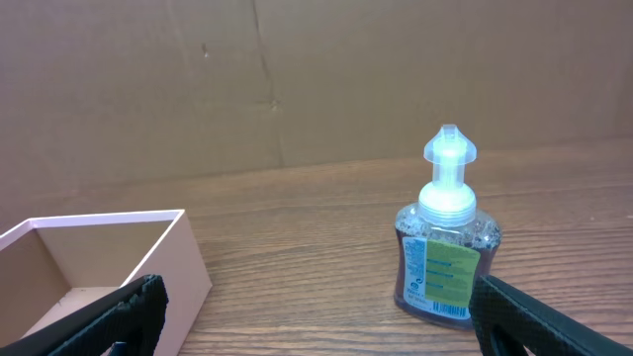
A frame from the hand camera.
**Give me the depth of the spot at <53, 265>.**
0.366m.

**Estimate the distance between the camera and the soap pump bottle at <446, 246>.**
0.243m.

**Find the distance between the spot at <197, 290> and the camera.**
0.326m.

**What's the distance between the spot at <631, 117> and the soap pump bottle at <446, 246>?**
0.572m.

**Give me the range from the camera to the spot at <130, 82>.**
0.580m.

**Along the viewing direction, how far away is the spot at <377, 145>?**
0.610m.

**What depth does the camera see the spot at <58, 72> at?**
0.579m.

